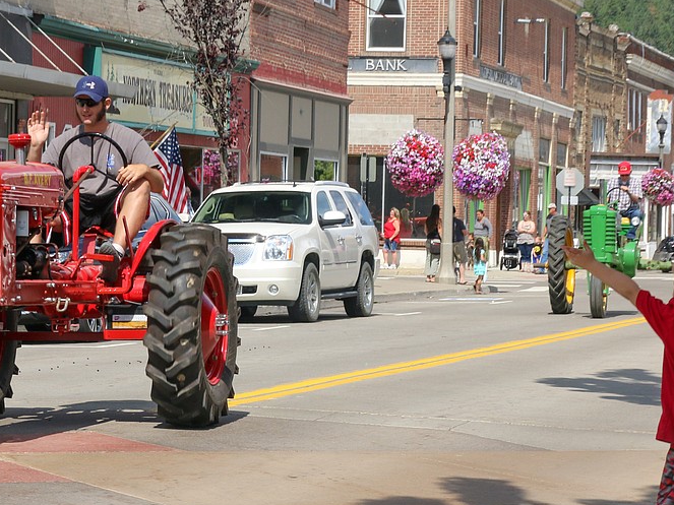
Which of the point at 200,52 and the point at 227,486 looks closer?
the point at 227,486

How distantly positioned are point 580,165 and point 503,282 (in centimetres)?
2689

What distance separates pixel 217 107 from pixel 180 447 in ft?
65.8

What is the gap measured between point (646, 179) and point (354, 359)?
4252 centimetres

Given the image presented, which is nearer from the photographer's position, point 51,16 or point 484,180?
point 51,16

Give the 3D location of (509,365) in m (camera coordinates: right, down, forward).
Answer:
(1.91, 1.25, 18.20)

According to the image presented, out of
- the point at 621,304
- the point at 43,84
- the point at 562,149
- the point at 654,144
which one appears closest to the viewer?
the point at 43,84

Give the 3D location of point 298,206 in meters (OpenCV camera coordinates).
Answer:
(-0.58, -0.68, 24.68)

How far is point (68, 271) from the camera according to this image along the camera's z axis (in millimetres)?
11698

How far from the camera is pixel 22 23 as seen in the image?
28047 mm

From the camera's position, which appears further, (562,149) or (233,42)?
(562,149)

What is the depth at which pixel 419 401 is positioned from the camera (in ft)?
46.9

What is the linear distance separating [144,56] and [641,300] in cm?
2622

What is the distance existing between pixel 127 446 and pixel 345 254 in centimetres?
1471

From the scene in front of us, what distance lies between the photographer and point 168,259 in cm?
1168

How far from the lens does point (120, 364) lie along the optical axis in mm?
17591

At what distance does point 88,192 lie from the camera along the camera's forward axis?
11878mm

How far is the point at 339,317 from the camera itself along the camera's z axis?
87.2ft

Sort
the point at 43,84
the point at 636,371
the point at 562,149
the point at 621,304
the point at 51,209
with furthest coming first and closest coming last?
the point at 562,149 > the point at 621,304 > the point at 43,84 > the point at 636,371 > the point at 51,209

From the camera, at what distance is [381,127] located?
51852mm

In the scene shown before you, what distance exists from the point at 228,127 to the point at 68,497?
2286cm

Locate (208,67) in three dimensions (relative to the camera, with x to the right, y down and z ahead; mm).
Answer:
(-2349, -3391, 30304)

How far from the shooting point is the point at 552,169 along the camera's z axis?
63166mm
